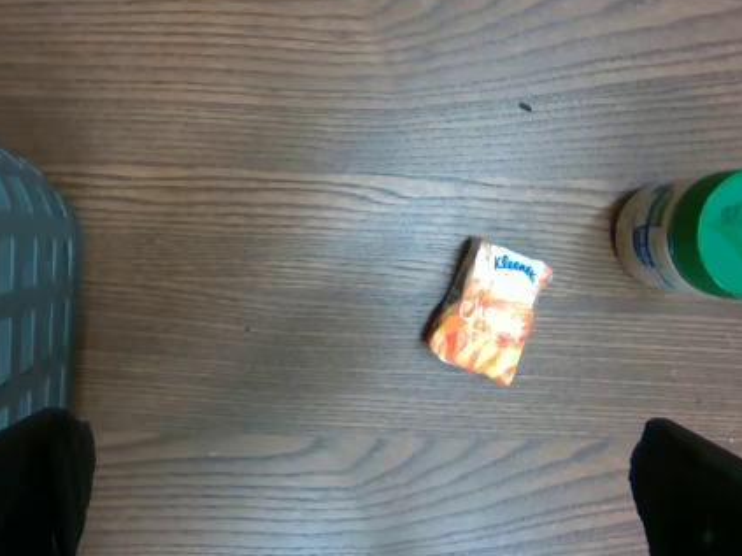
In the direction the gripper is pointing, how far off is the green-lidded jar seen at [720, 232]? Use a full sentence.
Along where the gripper points, the separation between its tips and the green-lidded jar seen at [720, 232] is 0.180 m.
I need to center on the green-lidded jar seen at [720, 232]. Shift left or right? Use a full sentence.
To grasp the green-lidded jar seen at [720, 232], the jaws have to slide right.
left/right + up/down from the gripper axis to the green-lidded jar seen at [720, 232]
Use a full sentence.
It's 0.177 m right and 0.045 m down in the gripper's frame.
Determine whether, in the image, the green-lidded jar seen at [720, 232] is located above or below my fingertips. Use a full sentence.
The green-lidded jar seen at [720, 232] appears above the fingertips in the image.
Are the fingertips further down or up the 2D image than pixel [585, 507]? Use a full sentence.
The fingertips are further up in the 2D image.
